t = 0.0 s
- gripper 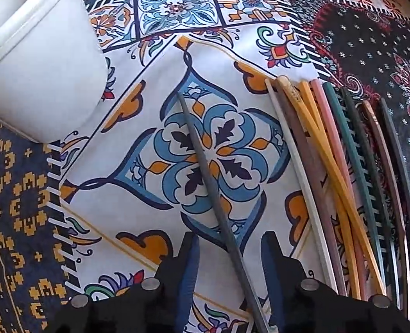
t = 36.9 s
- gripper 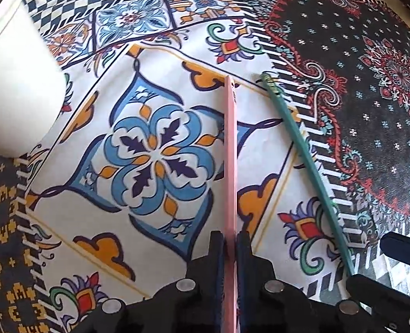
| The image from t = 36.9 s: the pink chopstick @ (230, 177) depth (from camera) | 13.4 cm |
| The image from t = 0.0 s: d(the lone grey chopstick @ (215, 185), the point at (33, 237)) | 12.4 cm |
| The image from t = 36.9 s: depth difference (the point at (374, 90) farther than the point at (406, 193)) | 2.7 cm |
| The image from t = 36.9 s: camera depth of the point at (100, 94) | 15.3 cm |
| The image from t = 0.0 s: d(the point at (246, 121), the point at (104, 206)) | 10.0 cm |
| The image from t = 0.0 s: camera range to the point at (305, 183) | 13.5 cm |
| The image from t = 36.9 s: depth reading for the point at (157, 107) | 15.0 cm |
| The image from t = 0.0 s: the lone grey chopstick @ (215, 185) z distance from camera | 13.5 cm |
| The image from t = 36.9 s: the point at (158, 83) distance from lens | 15.5 cm |
